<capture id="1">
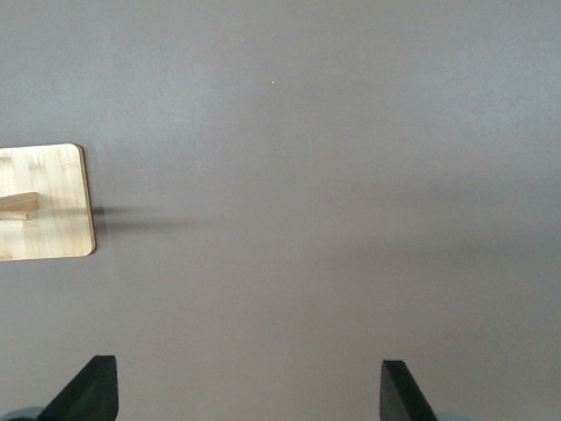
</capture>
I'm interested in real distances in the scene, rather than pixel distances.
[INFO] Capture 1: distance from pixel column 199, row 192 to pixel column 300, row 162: 5.9 inches
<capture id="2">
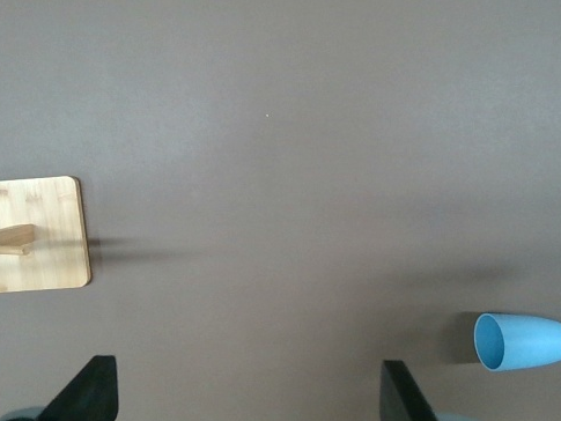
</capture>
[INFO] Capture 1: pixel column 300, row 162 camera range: 24.6 inches
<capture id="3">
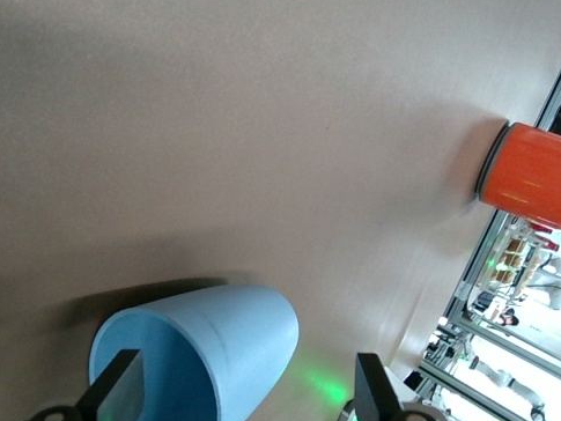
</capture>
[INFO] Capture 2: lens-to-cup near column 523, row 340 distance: 23.6 inches
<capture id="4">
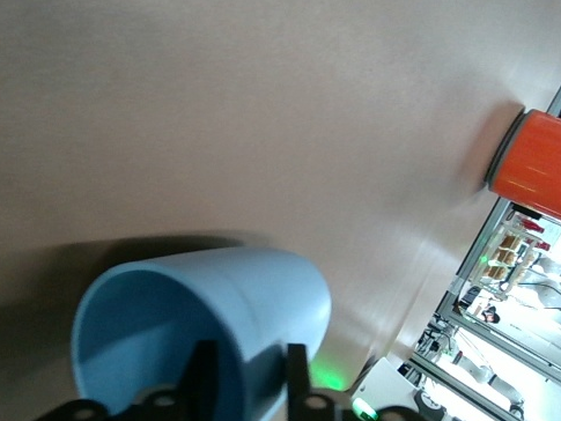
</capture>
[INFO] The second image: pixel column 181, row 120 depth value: 24.5 inches
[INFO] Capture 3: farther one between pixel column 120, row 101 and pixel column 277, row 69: Pixel column 277, row 69
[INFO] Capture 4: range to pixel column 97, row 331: 6.8 inches
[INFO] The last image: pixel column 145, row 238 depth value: 7.0 inches
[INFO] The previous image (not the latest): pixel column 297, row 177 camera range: 12.3 inches
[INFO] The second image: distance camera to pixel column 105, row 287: 25.4 inches
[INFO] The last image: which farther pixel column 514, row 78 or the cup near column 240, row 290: Pixel column 514, row 78
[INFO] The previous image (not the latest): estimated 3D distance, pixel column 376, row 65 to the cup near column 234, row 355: 9.6 inches
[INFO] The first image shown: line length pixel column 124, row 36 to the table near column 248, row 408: 22.2 inches
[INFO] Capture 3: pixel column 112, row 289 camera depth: 8.4 inches
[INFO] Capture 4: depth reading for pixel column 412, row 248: 24.8 inches
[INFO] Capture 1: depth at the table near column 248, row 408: 26.8 inches
